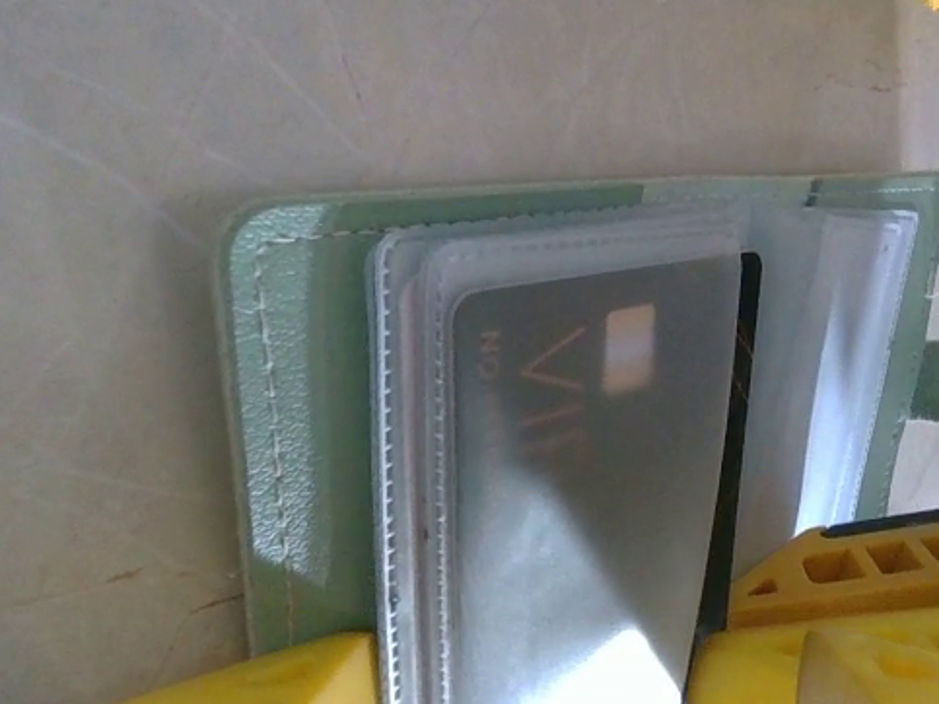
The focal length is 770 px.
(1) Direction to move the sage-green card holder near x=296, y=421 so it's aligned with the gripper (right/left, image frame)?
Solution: right
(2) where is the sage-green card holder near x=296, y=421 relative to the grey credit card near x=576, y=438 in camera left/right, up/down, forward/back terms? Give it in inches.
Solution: 1.1 inches left; 0.1 inches up; 0.7 inches back
